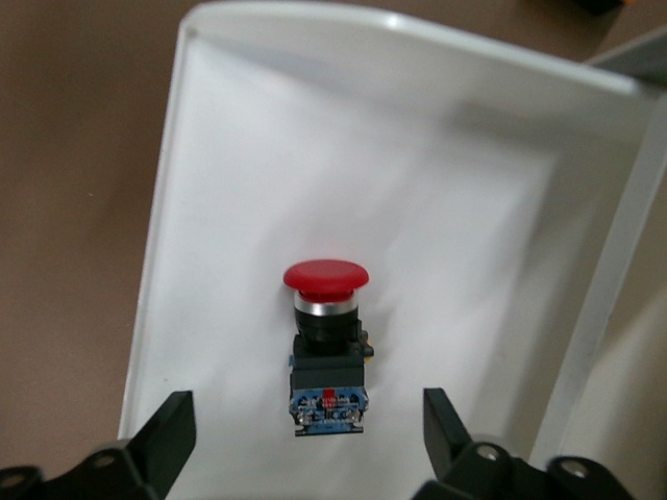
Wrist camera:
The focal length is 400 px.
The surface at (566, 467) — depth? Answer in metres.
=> about 0.097 m
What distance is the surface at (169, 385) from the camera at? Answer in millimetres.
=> about 257 mm
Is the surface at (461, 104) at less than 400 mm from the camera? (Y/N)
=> Y
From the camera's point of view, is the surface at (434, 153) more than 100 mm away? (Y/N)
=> Y
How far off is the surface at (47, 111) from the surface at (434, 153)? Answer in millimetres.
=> about 301 mm
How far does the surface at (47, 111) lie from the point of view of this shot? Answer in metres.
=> about 0.315 m
